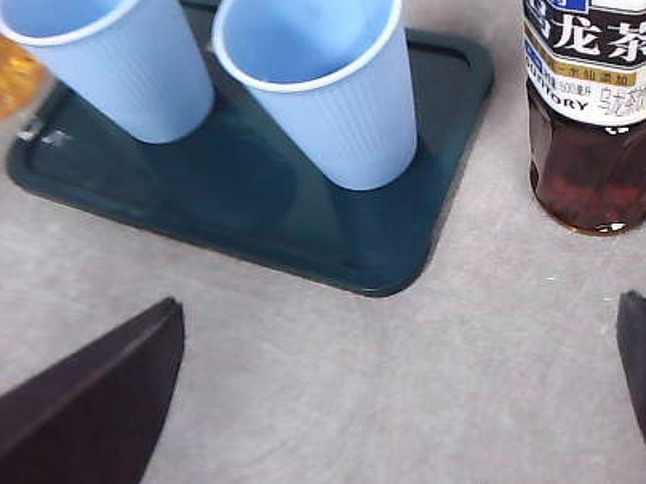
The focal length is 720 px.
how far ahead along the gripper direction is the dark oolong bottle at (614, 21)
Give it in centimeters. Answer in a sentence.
Moving straight along its axis, the tool tip reaches the level of the dark oolong bottle at (614, 21) after 11.3 centimeters.
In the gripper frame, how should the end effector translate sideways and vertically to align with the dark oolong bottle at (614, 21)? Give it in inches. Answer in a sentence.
The sideways and vertical offset from the gripper's axis to the dark oolong bottle at (614, 21) is 2.5 inches to the right and 1.1 inches up.
